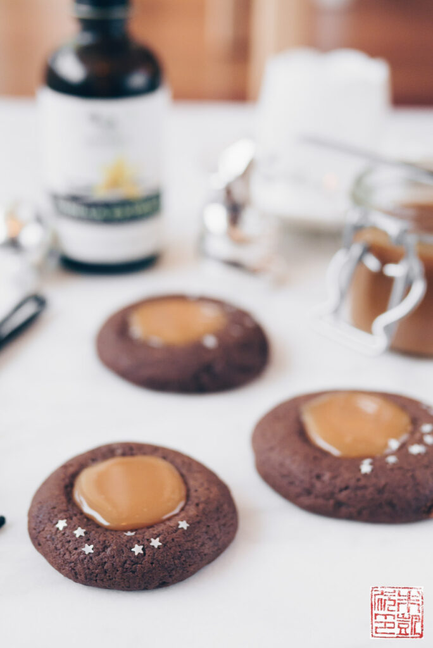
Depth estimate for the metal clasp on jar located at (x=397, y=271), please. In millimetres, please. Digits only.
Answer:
377
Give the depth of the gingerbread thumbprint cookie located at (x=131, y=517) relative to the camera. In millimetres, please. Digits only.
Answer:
292
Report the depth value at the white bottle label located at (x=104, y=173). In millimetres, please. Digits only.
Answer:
416
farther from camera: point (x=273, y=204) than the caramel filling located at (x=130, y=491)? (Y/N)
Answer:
Y
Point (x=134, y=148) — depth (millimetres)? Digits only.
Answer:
416
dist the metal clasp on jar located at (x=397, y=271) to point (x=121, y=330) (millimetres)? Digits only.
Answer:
97
